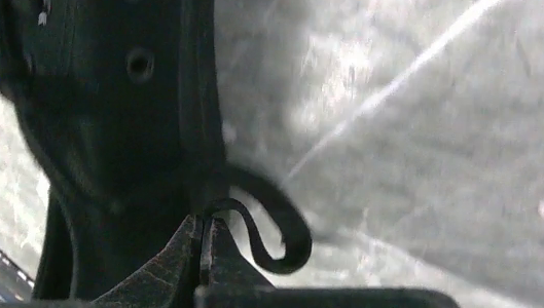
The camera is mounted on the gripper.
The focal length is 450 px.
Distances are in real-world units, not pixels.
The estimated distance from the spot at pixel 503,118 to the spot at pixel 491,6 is 2.7 cm.
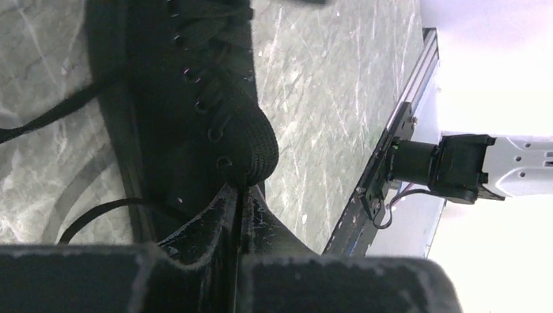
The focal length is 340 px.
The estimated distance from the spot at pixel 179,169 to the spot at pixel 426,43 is 59.8 cm.
